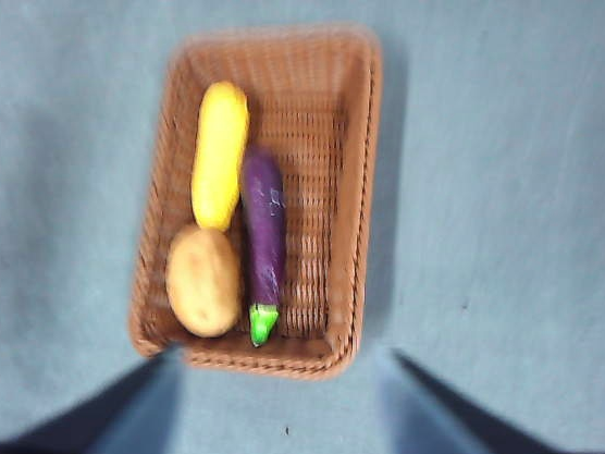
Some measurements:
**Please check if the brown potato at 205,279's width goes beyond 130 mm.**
no

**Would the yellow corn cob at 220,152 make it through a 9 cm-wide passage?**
yes

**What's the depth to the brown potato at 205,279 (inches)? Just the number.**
15.9

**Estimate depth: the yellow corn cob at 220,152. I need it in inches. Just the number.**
17.4

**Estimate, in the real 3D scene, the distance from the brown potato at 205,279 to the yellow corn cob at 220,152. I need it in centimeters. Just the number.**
11.9

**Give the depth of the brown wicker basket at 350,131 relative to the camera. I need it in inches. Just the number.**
17.4

